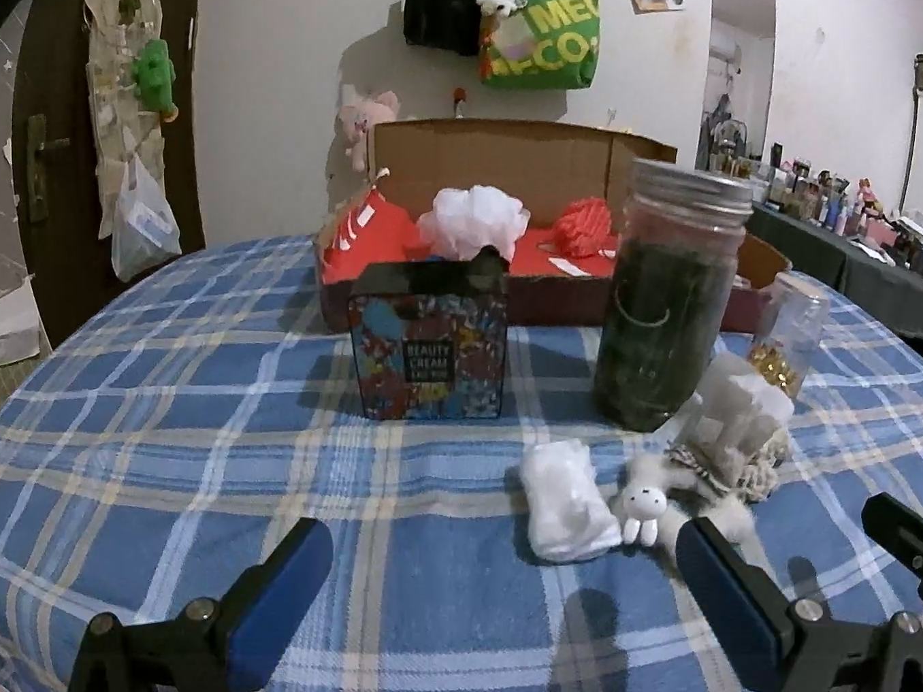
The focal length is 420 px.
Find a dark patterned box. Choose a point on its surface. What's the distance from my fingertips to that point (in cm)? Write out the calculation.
Where the fingertips would meet: at (501, 510), depth ≈ 13.1 cm
Dark patterned box: at (427, 324), depth ≈ 17.2 cm
Forward = object depth - fingertip depth = 17.2 - 13.1 = 4.1 cm
Right of the fingertips ≈ -3.1 cm
Down from the fingertips ≈ -6.7 cm
Distance = √(forward² + right² + down²) = √(4.1² + (-3.1)² + (-6.7)²) = 8.4 cm
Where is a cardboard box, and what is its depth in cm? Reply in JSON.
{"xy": [548, 165], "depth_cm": 44.0}
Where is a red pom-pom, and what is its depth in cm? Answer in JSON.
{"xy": [583, 229], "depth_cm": 39.6}
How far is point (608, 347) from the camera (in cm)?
19.7
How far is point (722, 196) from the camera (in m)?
0.132
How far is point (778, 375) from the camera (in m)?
0.219
